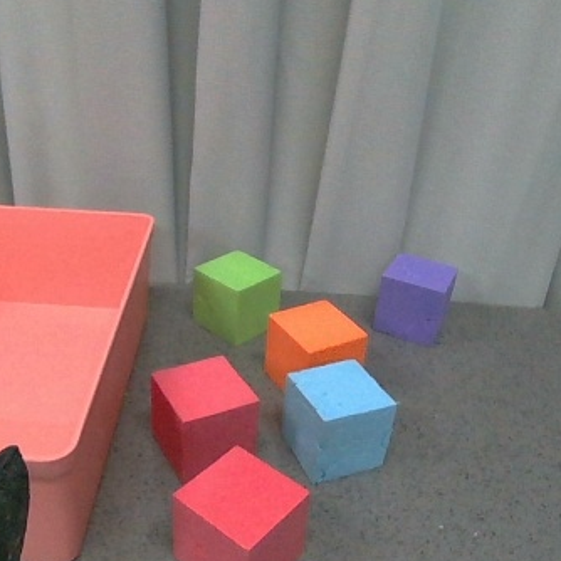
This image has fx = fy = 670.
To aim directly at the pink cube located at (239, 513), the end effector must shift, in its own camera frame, down.
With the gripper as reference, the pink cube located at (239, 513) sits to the left.
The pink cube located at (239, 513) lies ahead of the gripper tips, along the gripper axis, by 21 cm.
